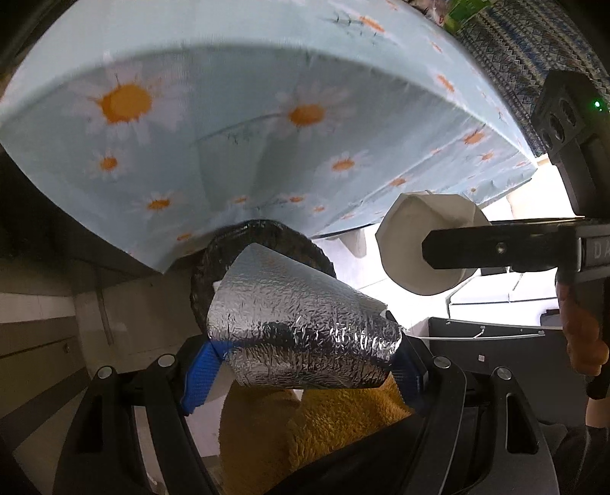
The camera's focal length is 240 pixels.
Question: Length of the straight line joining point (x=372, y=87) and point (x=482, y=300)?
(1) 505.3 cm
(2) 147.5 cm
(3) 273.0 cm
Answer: 2

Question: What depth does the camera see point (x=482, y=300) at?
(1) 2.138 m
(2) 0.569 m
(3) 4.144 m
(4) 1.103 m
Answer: 4

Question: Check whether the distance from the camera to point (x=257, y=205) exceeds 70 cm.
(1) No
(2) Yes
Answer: 1

